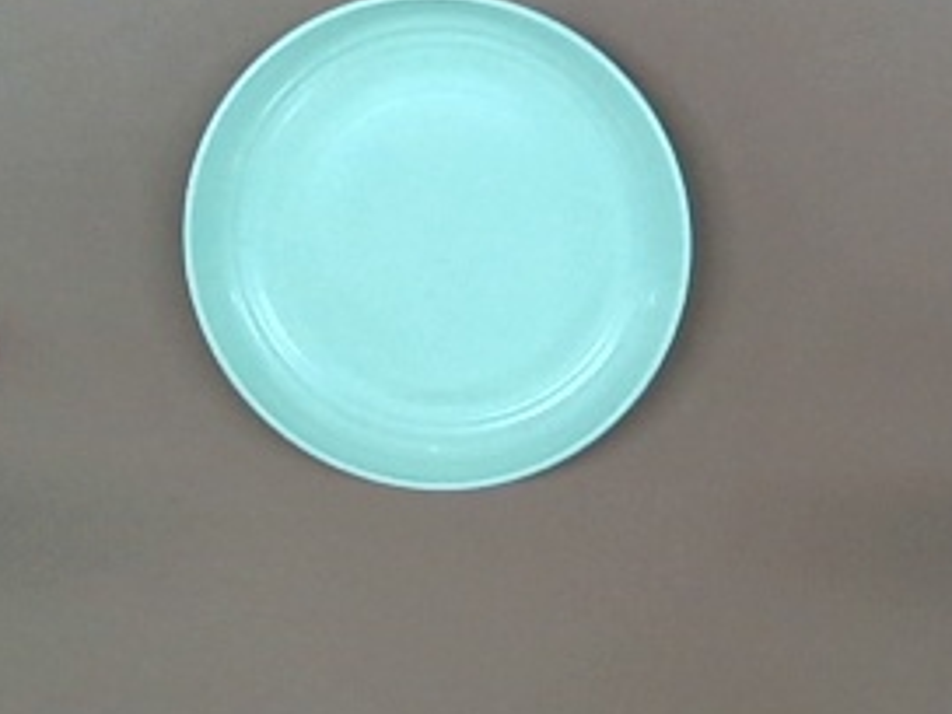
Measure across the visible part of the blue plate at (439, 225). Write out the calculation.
Actual span ≈ 19.7 cm
Edges: (187, 239), (687, 239)
Span in the image = 687 - 187 = 500 px
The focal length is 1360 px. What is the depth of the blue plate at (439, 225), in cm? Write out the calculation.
Distance = focal length · actual span / span in the image = 1360 · 19.7 / 500 = 53.6 cm
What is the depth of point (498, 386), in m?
0.560
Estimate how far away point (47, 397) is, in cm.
57.0
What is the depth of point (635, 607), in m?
0.582
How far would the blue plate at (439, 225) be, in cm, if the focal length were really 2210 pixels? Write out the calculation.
Distance = focal length · actual span / span in the image = 2210 · 19.7 / 500 = 87.1 cm
